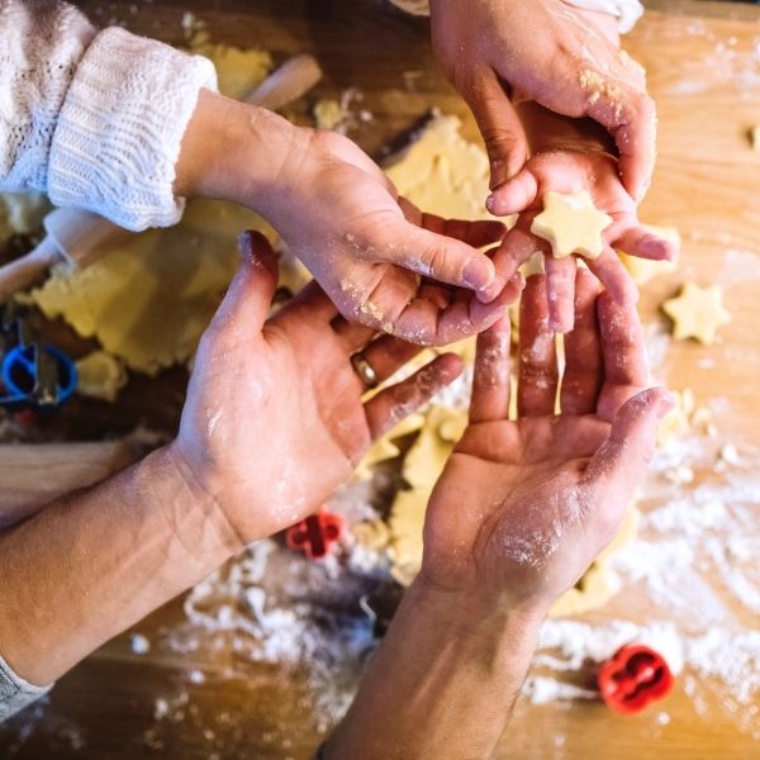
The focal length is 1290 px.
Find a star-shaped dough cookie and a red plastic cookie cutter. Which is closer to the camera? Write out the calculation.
Star-shaped dough cookie: at (571, 224), depth ≈ 73.9 cm
Red plastic cookie cutter: at (633, 679), depth ≈ 85.9 cm
Depths: 73.9 < 85.9
Answer: star-shaped dough cookie
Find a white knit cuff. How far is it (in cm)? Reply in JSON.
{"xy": [126, 128], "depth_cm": 74.3}
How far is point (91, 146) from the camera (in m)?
0.751
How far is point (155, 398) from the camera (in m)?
0.901
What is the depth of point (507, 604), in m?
0.768
